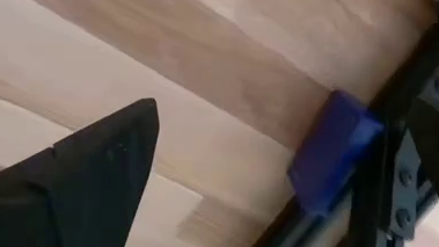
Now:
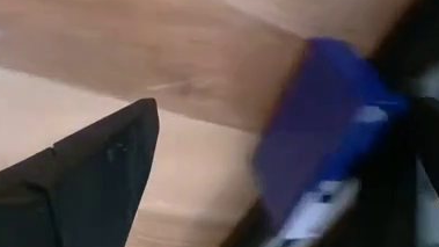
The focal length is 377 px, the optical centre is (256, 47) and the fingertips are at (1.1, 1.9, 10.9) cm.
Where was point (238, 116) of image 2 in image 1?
[286, 136]
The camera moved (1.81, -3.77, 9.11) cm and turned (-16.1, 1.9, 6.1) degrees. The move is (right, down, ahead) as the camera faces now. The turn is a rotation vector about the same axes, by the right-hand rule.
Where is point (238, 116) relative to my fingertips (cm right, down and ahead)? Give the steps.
Same point in image 1: (286, 136)
Lens distortion: small
Without the rotation = (286, 136) rotated by (16.1, -1.9, -6.1) degrees = (276, 26)
Disparity in y = 26 - 116 = -90 px
Pixels from centre = 26 - 47 = -21 px
Depth = (focal length × move down - pixels from centre × move ahead) / disparity = (377 × (-3.77) - (-21) × 9.11) / (-90) = (-1421.29 - (-191.31)) / (-90) = -1229.98 / (-90) = 13.7 cm
Right of the camera = (x - centre x) × depth / focal length = (238 - 256) × 13.7 / 377 = -0.7 cm
Down from the camera = (y - centre y) × depth / focal length = (116 - 47) × 13.7 / 377 = 2.5 cm
From the fingertips = (right, down, depth) - fingertips = (-0.7, 2.5, 13.7) - (1.1, 1.9, 10.9) = (-1.8, 0.6, 2.8) cm
Between the fingers? no
